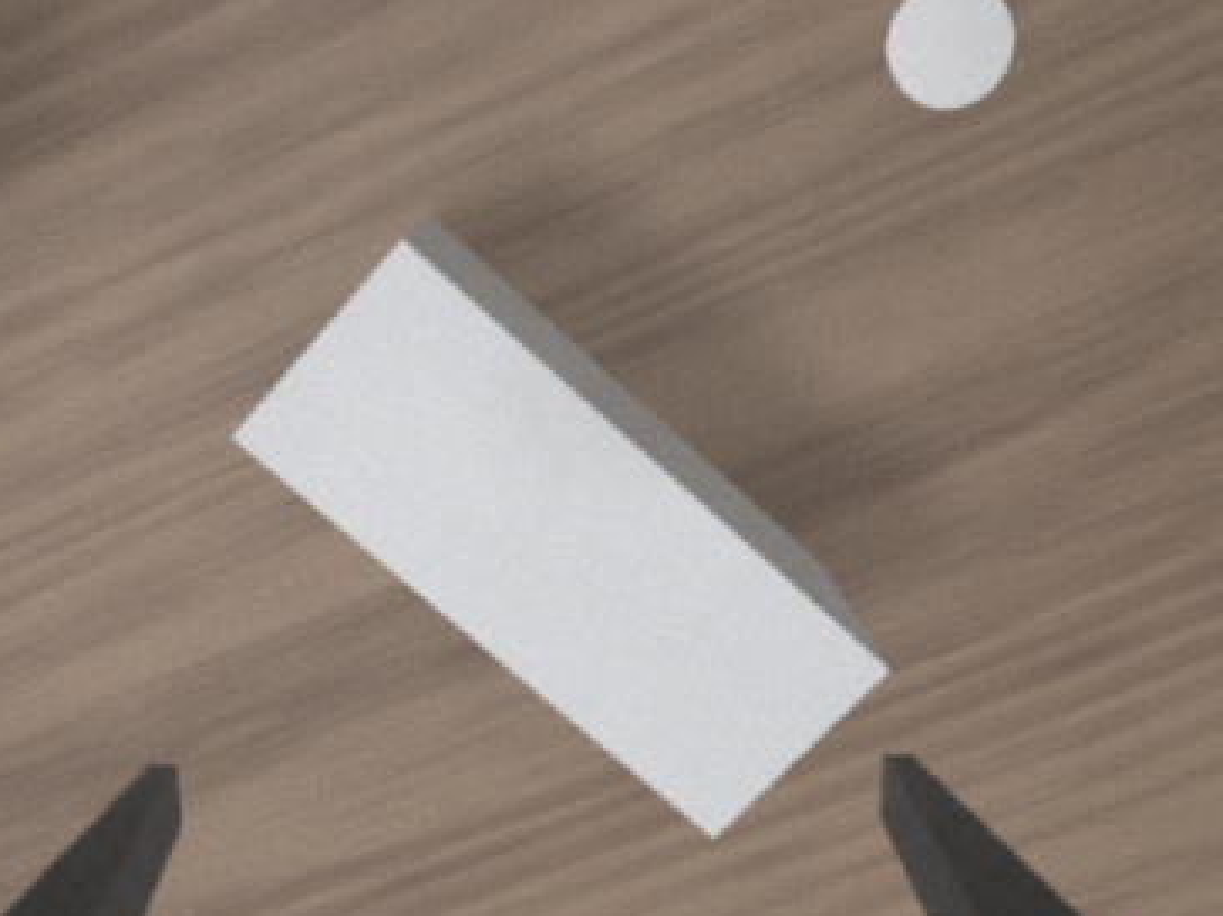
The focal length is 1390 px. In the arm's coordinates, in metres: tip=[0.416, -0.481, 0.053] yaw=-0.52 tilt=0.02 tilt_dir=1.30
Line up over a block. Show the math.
Block: pixel (564, 530)
Going straight down, the gripper lands at: (527, 536)
Error right in the picture ≈ 0.006 m
Error up in the picture ≈ 0.001 m
Picture right, in the arm's axes = (cos(yaw), sin(yaw)) = (cos(-0.52), sin(-0.52)) = (0.868, -0.497)
Picture up, in the arm's axes = (-sin(yaw), cos(yaw)) = (0.497, 0.868)
Move = error right × picture right + error up × picture up = 0.006 × (0.868, -0.497) + 0.001 × (0.497, 0.868) = (0.006, -0.002) m
Goal = tip + move = (0.416, -0.481) + (0.006, -0.002) = (0.422, -0.483) m
Distance to move = √(0.006² + (-0.002)²) = 0.006 m
Already lined up (within 0.02 m)? 0.006 < 0.02, so yes
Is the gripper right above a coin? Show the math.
Coin: pixel (948, 42)
Going straight down, the gripper lands at: (527, 536)
Error right in the picture ≈ 0.082 m
Error up in the picture ≈ 0.082 m
Picture right, in the arm's axes = (cos(yaw), sin(yaw)) = (cos(-0.52), sin(-0.52)) = (0.868, -0.497)
Picture up, in the arm's axes = (-sin(yaw), cos(yaw)) = (0.497, 0.868)
Move = error right × picture right + error up × picture up = 0.082 × (0.868, -0.497) + 0.082 × (0.497, 0.868) = (0.112, 0.030) m
Goal = tip + move = (0.416, -0.481) + (0.112, 0.030) = (0.528, -0.451) m
Distance to move = √(0.112² + 0.030²) = 0.116 m
Lined up (within 0.02 m)? 0.116 ≥ 0.02, so no
